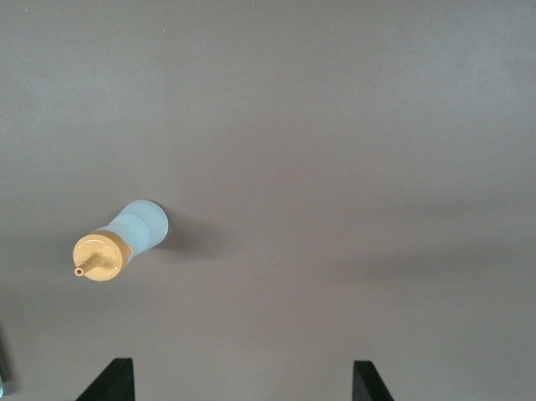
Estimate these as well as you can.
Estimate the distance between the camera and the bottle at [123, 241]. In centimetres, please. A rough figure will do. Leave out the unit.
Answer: 40
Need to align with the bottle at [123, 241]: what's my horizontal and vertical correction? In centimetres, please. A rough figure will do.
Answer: left by 15, up by 2
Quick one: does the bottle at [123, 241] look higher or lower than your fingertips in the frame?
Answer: higher
